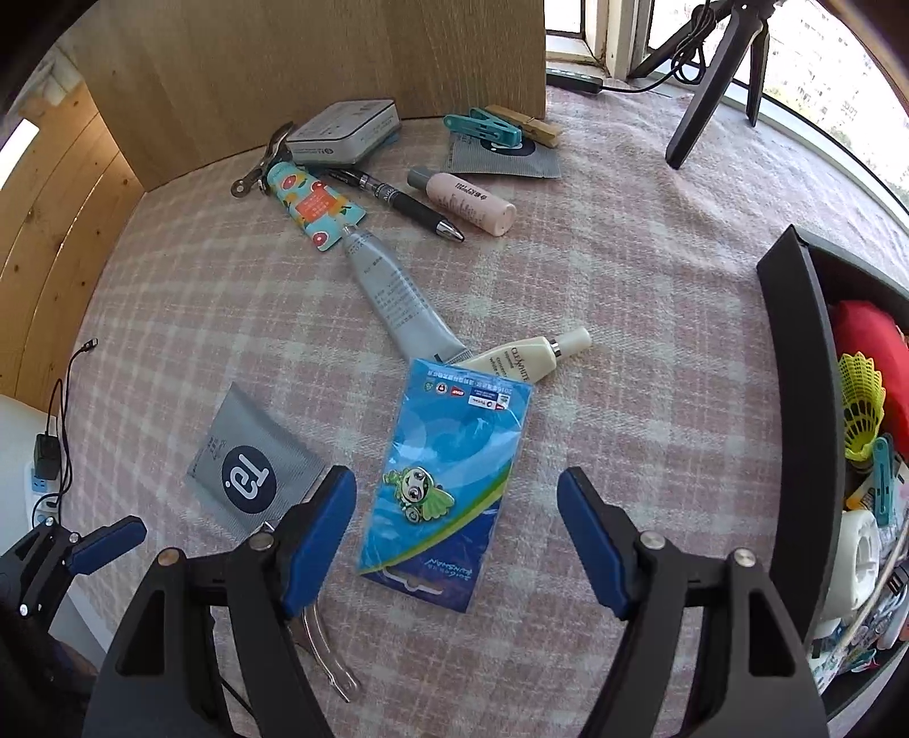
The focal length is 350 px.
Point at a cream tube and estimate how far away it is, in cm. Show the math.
Location: (523, 358)
Edges: (519, 340), (529, 383)
Size in the image = √((529 − 519)² + (383 − 340)²) = 44 px
Physical size ≈ 1.9 cm
Distance = focal length × physical size ÷ size in the image = 350 × 1.9 ÷ 44 = 15.1 cm
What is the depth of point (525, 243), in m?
0.18
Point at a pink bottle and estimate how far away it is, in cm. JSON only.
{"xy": [472, 205], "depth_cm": 16.8}
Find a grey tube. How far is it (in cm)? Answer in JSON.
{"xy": [392, 290], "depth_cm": 17.1}
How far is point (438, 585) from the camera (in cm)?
13.4
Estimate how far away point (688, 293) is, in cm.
15.6
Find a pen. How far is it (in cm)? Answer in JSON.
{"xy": [409, 205], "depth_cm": 18.5}
